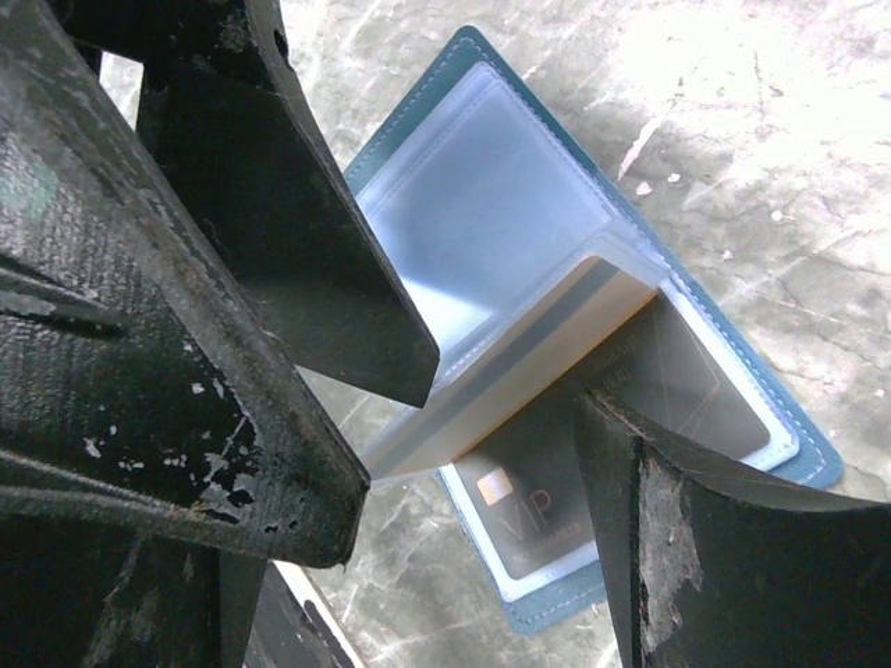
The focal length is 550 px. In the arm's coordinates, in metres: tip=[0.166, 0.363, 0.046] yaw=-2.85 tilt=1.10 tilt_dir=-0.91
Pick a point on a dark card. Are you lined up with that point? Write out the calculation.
Dark card: pixel (521, 479)
Going straight down, the gripper lands at: (444, 391)
Offset right in the image ≈ 0.005 m
Offset up in the image ≈ -0.028 m
Image right, in the arm's axes = (cos(yaw), sin(yaw)) = (cos(-2.85), sin(-2.85)) = (-0.958, -0.287)
Image up, in the arm's axes = (-sin(yaw), cos(yaw)) = (0.287, -0.958)
Move = offset right × image right + offset up × image up = 0.005 × (-0.958, -0.287) + (-0.028) × (0.287, -0.958) = (-0.013, 0.025) m
Target = tip + move = (0.166, 0.363) + (-0.013, 0.025) = (0.153, 0.388) m
Distance to move = √((-0.013)² + 0.025²) = 0.028 m
Lined up (within 0.02 m)? 0.028 ≥ 0.02, so no
